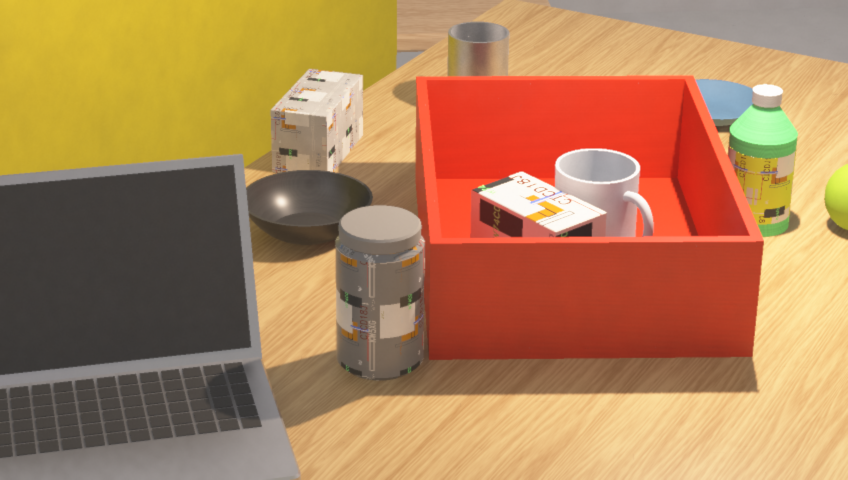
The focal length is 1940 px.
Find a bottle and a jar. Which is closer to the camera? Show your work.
Bottle: pixel (765, 159), depth ≈ 197.9 cm
Jar: pixel (379, 292), depth ≈ 170.4 cm
Compare the depths: 170.4 < 197.9
Answer: jar
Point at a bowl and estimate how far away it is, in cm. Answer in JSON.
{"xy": [305, 204], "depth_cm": 205.5}
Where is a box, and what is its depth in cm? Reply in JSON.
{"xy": [317, 121], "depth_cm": 210.6}
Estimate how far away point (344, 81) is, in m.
2.191
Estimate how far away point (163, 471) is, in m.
1.594
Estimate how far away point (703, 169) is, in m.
1.983
